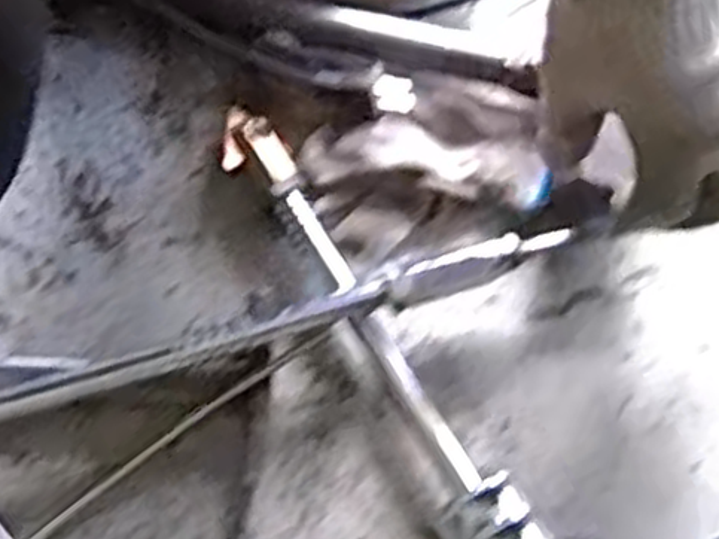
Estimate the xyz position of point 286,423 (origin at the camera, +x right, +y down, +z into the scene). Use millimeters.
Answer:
(-38, 80, 543)

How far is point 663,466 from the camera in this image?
1.811ft

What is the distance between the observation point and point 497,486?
1.686 feet

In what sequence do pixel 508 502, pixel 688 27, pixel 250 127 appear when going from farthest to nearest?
pixel 250 127 > pixel 508 502 > pixel 688 27

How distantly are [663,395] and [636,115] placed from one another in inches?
6.99

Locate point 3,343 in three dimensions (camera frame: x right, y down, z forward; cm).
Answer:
(-18.6, 3.9, 54.0)

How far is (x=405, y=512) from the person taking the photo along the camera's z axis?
0.535 m

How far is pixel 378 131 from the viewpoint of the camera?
1.881 ft

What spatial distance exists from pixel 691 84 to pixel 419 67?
17.1cm

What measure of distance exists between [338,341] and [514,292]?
0.100m

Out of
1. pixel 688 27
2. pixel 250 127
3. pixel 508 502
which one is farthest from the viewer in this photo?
pixel 250 127

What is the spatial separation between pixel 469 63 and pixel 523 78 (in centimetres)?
3.0

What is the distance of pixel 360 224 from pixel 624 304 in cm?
14.9

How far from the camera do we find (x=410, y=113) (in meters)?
0.579

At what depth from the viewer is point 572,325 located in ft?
1.887

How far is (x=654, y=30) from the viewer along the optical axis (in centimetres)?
42.9

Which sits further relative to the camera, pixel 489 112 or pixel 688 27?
pixel 489 112

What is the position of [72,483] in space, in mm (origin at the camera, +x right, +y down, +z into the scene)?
(-148, 110, 532)

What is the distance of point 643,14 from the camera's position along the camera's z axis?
0.426 metres

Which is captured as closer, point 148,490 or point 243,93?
point 148,490

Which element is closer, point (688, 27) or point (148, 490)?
point (688, 27)

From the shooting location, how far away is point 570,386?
0.565 metres

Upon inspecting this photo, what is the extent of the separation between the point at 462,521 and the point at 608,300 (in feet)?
0.496
